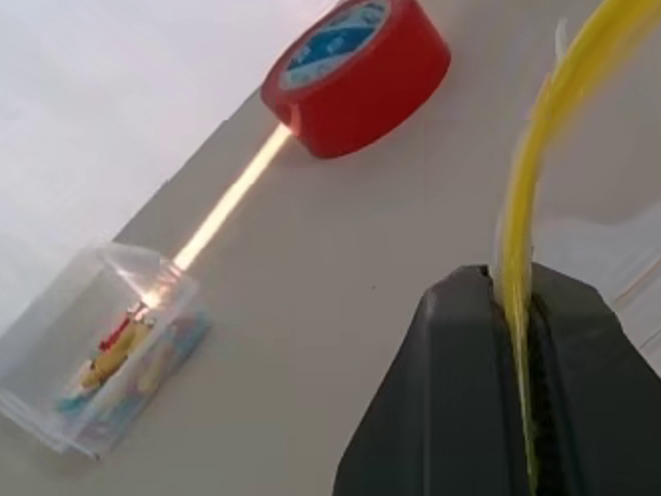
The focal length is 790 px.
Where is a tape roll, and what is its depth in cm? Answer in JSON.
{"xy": [350, 81], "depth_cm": 42.9}
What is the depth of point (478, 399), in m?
0.068
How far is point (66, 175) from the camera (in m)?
0.751
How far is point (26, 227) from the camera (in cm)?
73.9
